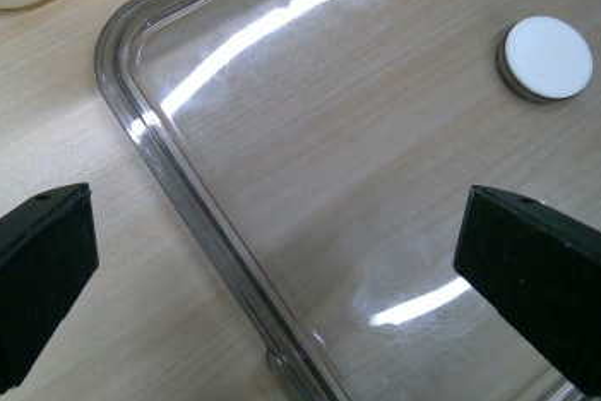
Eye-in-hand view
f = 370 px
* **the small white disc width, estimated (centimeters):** 3.5
